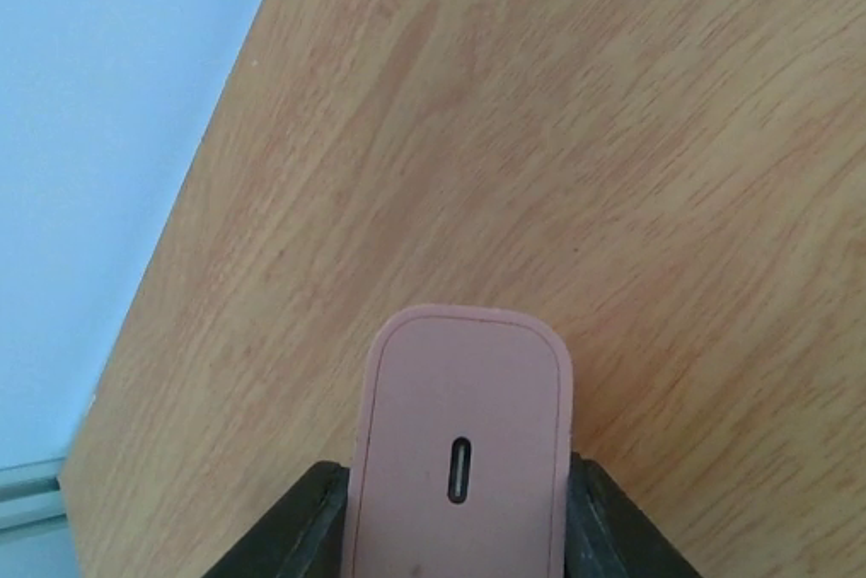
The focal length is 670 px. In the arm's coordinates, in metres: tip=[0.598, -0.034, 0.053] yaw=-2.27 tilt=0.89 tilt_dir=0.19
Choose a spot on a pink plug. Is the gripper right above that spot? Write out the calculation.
Pink plug: at (461, 471)
Where the gripper would land: (455, 495)
Offset right in the image ≈ 0.008 m
Offset up in the image ≈ 0.006 m
Image right, in the arm's axes = (cos(yaw), sin(yaw)) = (cos(-2.27), sin(-2.27)) = (-0.644, -0.765)
Image up, in the arm's axes = (-sin(yaw), cos(yaw)) = (0.765, -0.644)
Move = offset right × image right + offset up × image up = 0.008 × (-0.644, -0.765) + 0.006 × (0.765, -0.644) = (-0.001, -0.010) m
New position = tip + move = (0.598, -0.034) + (-0.001, -0.010) = (0.597, -0.044) m
Distance to move = √((-0.001)² + (-0.010)²) = 0.010 m
Lined up (within 0.02 m)? 0.010 < 0.02, so yes
